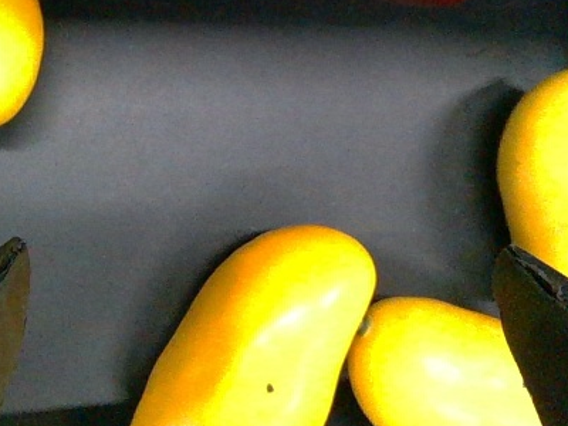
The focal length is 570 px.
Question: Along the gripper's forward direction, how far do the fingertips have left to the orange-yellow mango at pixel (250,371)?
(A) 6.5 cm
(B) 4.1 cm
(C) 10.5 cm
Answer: (B)

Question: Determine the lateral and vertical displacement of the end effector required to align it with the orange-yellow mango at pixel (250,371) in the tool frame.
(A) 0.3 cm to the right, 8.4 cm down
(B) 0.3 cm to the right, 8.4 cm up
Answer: (A)

